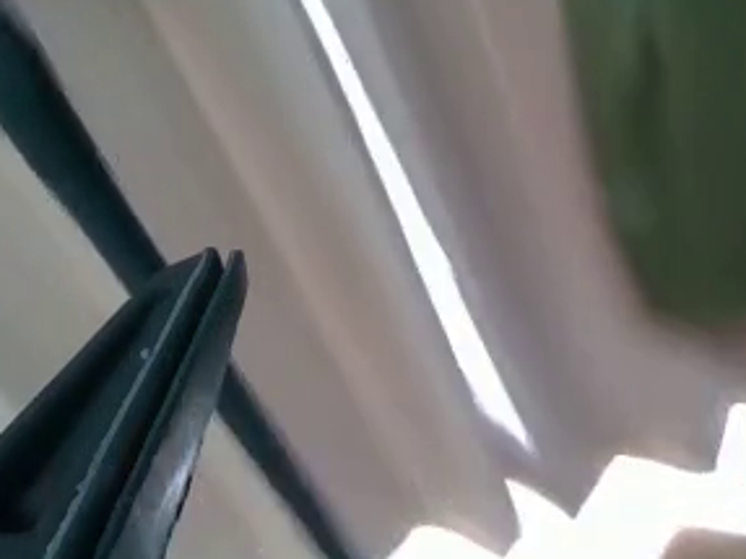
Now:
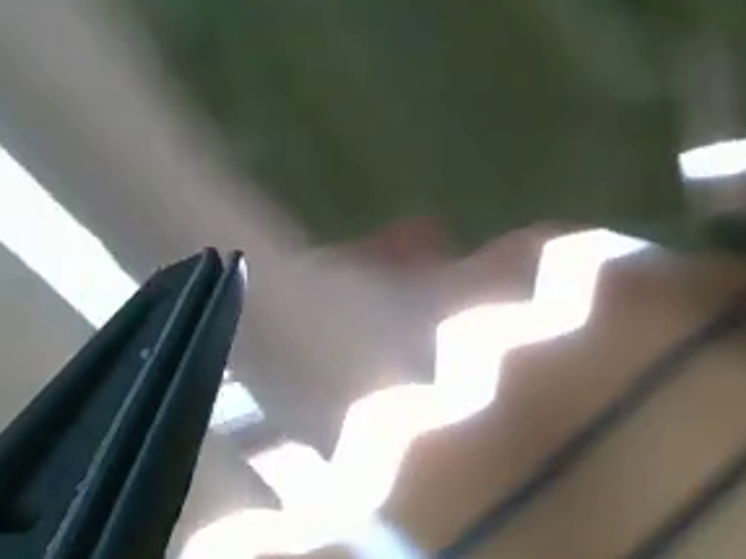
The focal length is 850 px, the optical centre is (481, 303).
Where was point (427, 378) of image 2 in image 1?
[707, 466]
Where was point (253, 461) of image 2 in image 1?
[509, 488]
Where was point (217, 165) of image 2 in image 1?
[607, 185]
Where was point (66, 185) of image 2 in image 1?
[461, 168]
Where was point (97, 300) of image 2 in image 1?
[442, 288]
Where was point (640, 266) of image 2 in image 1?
out of view
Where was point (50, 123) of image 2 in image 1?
[472, 102]
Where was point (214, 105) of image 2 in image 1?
[632, 124]
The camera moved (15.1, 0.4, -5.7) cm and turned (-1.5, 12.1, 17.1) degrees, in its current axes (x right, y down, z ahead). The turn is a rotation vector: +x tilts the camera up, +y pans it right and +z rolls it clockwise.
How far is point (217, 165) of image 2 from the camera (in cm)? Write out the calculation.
Same point in image 1: (607, 185)
Lens distortion: small
With the camera's turn undone = (607, 185) rotated by (1.5, -12.1, -17.1) degrees = (386, 158)
Parallax in x = 386 − 217 = 169 px
Pixels from centre = 386 − 481 = -95 px
Depth = (focal length × move right − pixels from centre × move ahead) / parallax = (850 × 15.1 − (-95) × (-5.7)) / 169 = (12835 − 541.5) / 169 = 12293.5 / 169 = 72.7 cm
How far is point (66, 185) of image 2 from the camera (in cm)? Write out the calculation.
Same point in image 1: (461, 168)
Lens distortion: small
With the camera's turn undone = (461, 168) rotated by (1.5, -12.1, -17.1) degrees = (236, 180)
Parallax in x = 236 − 66 = 170 px
Pixels from centre = 236 − 481 = -245 px
Depth = (focal length × move right − pixels from centre × move ahead) / parallax = (850 × 15.1 − (-245) × (-5.7)) / 170 = (12835 − 1396.5) / 170 = 11438.5 / 170 = 67.3 cm
